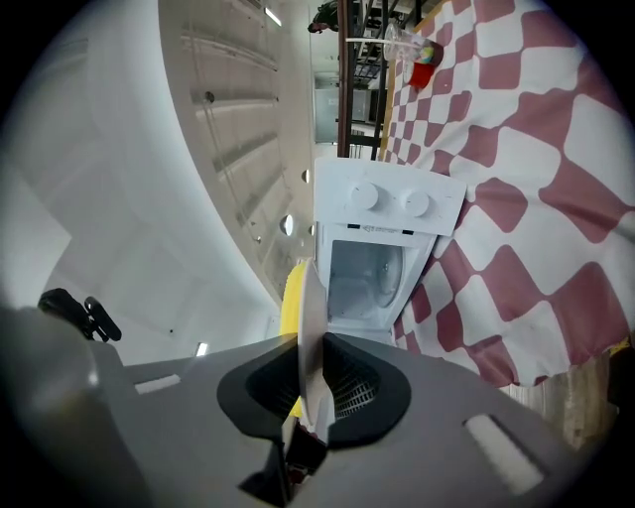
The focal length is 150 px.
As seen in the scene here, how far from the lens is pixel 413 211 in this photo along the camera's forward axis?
0.19 m

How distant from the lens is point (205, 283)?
263.1 centimetres

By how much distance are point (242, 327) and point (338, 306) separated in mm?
3278

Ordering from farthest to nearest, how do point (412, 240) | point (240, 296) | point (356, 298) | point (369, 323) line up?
point (240, 296) → point (356, 298) → point (369, 323) → point (412, 240)

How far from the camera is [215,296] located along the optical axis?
9.180 feet

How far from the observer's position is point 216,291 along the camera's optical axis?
112.29 inches

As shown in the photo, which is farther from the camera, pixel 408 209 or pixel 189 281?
pixel 189 281

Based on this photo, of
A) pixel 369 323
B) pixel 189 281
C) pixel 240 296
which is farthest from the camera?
pixel 240 296

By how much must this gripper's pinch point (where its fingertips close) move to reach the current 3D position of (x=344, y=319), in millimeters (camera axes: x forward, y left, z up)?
(338, -90, -146)

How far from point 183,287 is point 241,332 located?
1.52m

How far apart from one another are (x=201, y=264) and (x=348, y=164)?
2.81 meters

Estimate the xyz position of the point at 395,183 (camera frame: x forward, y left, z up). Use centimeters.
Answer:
(18.5, -10.8, 10.3)

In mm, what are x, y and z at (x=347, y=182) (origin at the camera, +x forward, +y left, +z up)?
(194, -41, 104)

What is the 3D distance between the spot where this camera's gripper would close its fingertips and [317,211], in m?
0.17

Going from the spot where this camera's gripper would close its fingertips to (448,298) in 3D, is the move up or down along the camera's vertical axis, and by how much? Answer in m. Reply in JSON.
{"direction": "down", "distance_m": 0.024}

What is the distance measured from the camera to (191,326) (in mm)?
2144

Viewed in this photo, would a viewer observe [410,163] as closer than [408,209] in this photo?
No

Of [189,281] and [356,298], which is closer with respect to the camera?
[356,298]

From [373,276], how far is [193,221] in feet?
6.29

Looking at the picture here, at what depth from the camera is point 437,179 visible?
171 mm

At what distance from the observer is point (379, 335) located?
400mm

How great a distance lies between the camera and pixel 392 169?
17.6cm

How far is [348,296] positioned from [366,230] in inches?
13.53

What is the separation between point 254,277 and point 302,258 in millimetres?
3797

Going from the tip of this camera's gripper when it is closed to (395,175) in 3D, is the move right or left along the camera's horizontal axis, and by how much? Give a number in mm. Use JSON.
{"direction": "right", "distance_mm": 114}

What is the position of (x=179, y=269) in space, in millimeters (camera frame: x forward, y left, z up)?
(2102, 2486, -232)

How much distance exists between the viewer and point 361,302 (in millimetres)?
515
